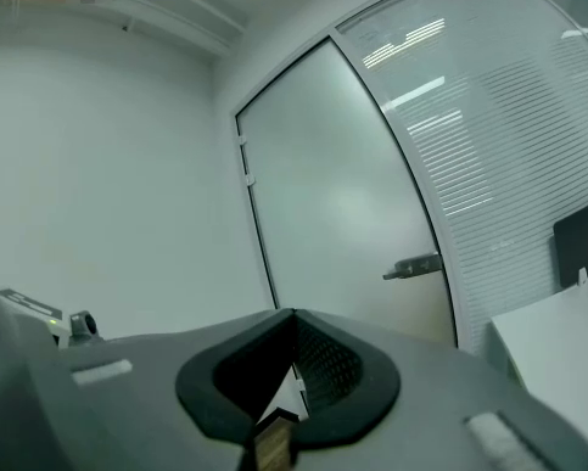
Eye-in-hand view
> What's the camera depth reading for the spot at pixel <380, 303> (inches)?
27.4 inches
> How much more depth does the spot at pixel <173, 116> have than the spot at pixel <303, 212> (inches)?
8.4 inches
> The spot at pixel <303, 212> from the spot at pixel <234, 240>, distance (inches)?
21.5 inches
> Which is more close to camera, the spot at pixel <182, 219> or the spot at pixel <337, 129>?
the spot at pixel <337, 129>
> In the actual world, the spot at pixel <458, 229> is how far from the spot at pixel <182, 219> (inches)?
53.8 inches
